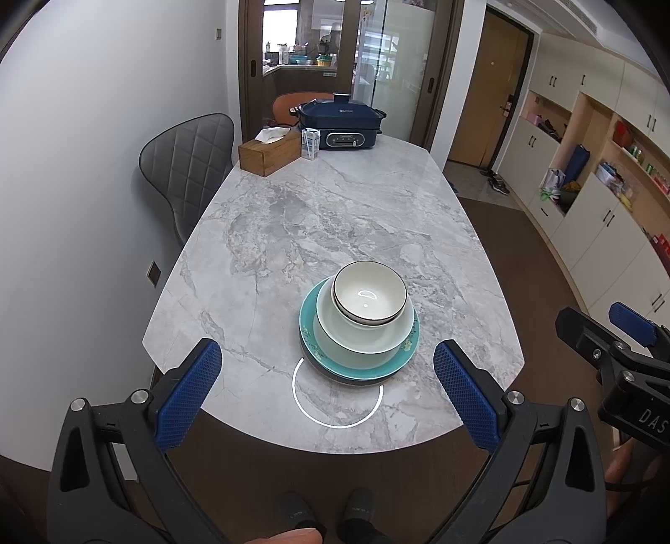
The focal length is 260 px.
How much distance separates the camera from the larger pale bowl at 364,339? No need to be exact.
Answer: 0.38 metres
Does the teal plate at 356,368 fall at a range of less than 0.8 metres from the camera?
Answer: yes
Which is the more faraway one, the grey chair at 189,168 or the marble table at 335,218?
Answer: the grey chair
Depth estimate for the point at 480,173, please. No need to be exact.
Answer: 3.16 metres
Less than 0.6 metres between the lens and the small carton at 310,144?
Answer: no
